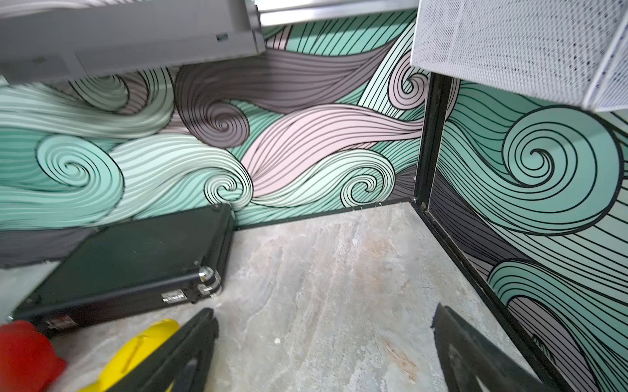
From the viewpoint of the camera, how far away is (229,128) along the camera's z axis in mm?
467

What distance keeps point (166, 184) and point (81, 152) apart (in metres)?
0.160

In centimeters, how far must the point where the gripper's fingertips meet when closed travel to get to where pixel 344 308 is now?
28.8

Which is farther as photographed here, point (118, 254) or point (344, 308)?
point (118, 254)

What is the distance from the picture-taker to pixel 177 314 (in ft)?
1.199

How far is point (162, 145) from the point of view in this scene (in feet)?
1.538

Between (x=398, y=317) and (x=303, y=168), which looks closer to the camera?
(x=398, y=317)

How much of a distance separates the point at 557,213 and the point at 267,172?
49.6cm

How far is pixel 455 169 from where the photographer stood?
0.457 meters

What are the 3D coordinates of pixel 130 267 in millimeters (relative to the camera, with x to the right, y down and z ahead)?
(-323, 118, 376)

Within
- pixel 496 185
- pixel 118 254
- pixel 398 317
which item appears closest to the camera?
pixel 398 317

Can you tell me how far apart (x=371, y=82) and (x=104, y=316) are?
61.9cm

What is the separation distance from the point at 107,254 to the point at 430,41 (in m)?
0.642

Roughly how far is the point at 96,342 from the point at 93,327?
0.033 meters

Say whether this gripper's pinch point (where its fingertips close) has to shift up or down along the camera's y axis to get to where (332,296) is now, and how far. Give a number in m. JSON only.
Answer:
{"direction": "down", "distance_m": 0.112}

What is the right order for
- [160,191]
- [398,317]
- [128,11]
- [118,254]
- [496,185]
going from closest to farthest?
[128,11] < [398,317] < [496,185] < [118,254] < [160,191]

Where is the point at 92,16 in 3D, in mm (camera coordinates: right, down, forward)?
(-244, -176, 236)

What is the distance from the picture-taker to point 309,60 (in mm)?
422

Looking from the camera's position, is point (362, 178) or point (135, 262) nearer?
point (135, 262)

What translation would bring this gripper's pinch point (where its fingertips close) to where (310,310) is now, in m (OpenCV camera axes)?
(-0.015, 0.125, 0.258)

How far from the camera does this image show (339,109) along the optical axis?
0.475 m

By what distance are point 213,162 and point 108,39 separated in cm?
26.9

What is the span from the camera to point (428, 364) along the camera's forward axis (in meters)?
0.289

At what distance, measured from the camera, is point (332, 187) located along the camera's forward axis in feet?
1.855

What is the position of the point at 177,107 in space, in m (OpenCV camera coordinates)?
(-0.281, -0.159, 0.435)

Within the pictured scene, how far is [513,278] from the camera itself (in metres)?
0.349

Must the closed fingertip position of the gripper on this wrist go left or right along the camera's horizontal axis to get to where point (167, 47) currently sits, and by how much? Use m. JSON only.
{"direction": "left", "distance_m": 0.180}
